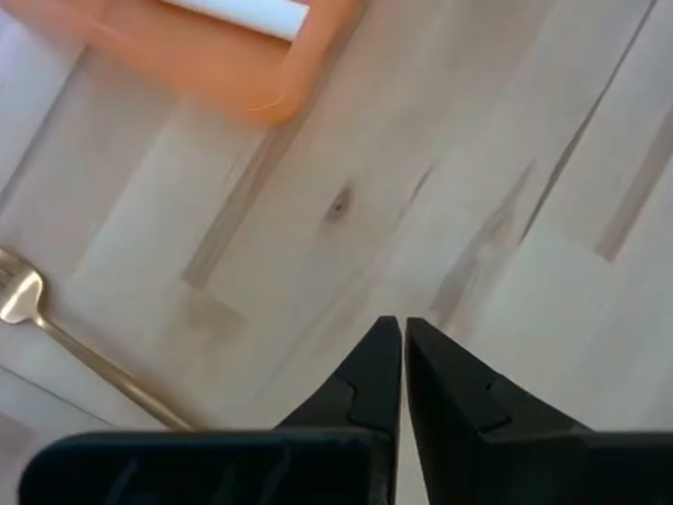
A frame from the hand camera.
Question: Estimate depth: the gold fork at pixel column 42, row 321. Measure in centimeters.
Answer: 21.7 centimetres

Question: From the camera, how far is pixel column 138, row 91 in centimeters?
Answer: 22.2 centimetres

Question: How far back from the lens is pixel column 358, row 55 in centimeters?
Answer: 22.0 centimetres

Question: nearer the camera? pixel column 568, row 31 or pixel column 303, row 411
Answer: pixel column 303, row 411

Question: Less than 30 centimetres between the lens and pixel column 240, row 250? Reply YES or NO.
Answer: YES

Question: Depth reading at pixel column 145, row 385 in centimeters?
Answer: 21.6 centimetres

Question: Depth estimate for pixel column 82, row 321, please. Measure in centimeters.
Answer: 21.8 centimetres

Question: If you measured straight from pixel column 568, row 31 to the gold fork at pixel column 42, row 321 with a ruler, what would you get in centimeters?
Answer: 28.8 centimetres

